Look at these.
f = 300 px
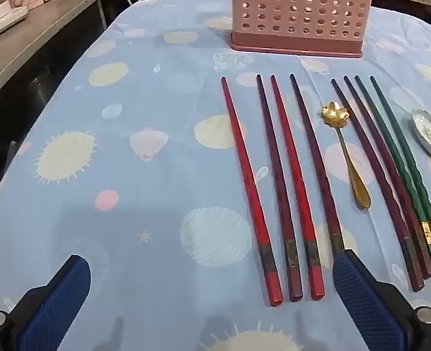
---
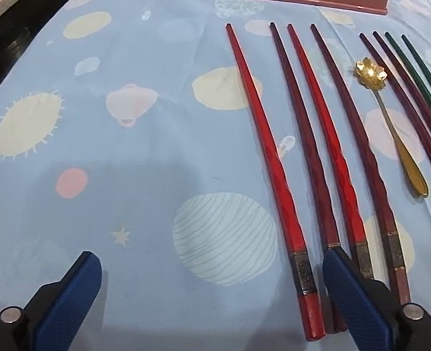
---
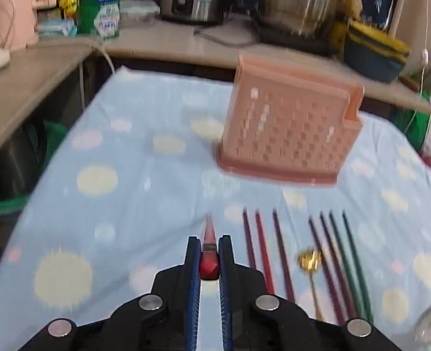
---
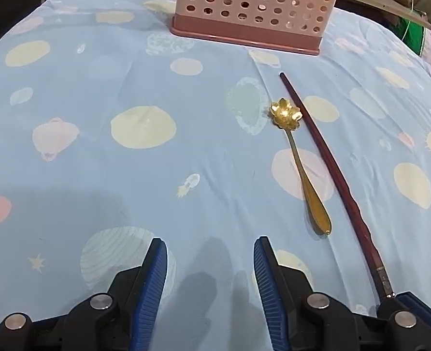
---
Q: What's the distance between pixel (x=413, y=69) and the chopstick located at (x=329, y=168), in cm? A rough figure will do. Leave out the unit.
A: 34
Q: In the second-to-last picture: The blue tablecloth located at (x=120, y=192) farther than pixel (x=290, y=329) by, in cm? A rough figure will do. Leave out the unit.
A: 27
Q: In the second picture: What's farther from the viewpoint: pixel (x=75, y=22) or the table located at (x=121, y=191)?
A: pixel (x=75, y=22)
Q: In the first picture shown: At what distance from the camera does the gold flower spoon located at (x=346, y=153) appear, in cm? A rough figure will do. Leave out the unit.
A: 24
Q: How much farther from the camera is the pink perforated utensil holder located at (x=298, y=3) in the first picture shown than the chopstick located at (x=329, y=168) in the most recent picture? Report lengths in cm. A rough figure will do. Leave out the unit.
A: 10
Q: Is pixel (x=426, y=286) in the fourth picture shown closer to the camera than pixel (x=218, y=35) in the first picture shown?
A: Yes
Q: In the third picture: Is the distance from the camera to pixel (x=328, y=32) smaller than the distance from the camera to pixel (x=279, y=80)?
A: No
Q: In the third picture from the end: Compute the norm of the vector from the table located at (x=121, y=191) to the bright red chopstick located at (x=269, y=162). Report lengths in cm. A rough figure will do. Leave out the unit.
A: 8
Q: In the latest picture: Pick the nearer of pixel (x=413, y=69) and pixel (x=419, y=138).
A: pixel (x=419, y=138)
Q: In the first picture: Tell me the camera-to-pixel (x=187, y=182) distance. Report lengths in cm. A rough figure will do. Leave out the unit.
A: 23
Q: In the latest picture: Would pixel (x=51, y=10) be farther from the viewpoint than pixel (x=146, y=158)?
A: Yes
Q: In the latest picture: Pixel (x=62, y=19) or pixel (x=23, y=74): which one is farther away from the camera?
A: pixel (x=62, y=19)
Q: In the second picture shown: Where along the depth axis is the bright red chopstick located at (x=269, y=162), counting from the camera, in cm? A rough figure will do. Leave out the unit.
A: 15
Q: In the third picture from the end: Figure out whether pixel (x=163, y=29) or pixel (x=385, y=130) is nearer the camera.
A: pixel (x=385, y=130)
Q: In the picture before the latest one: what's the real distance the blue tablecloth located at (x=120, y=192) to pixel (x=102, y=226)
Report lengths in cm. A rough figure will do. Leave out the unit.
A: 5
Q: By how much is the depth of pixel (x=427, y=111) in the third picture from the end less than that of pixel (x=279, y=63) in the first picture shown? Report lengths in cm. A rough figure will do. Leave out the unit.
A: 16
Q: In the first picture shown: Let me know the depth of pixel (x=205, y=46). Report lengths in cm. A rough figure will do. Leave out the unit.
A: 37
